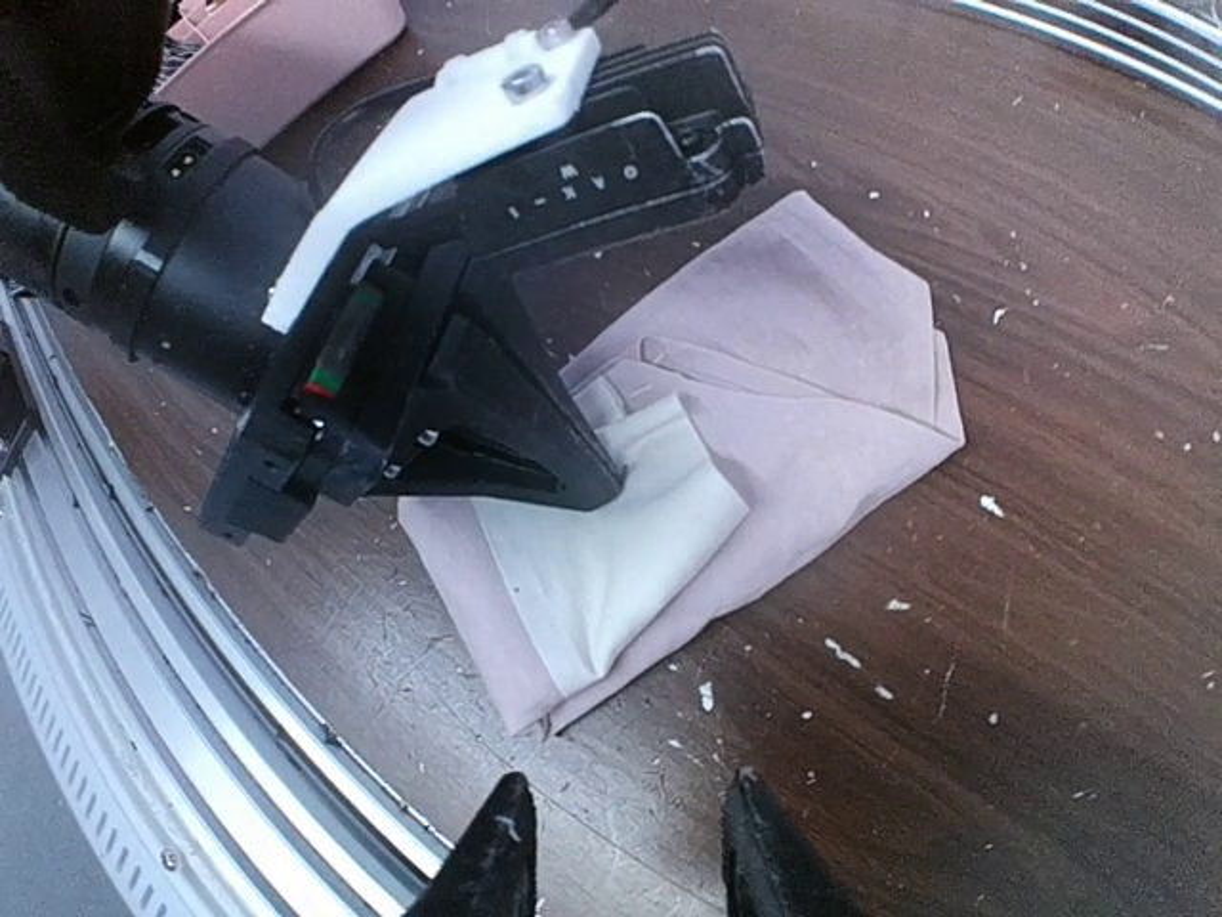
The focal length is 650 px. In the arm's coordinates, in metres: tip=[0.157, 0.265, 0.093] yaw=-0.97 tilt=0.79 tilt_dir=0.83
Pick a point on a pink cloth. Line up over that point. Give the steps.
Pink cloth: pixel (795, 342)
Going straight down, the gripper lands at: (699, 749)
Error right in the picture ≈ 0.038 m
Error up in the picture ≈ 0.125 m
Picture right, in the arm's axes = (cos(yaw), sin(yaw)) = (cos(-0.97), sin(-0.97)) = (0.565, -0.825)
Picture up, in the arm's axes = (-sin(yaw), cos(yaw)) = (0.825, 0.565)
Move = error right × picture right + error up × picture up = 0.038 × (0.565, -0.825) + 0.125 × (0.825, 0.565) = (0.125, 0.039) m
Goal = tip + move = (0.157, 0.265) + (0.125, 0.039) = (0.282, 0.304) m
Distance to move = √(0.125² + 0.039²) = 0.131 m
Lined up to begin with (within 0.02 m)? 0.131 ≥ 0.02, so no
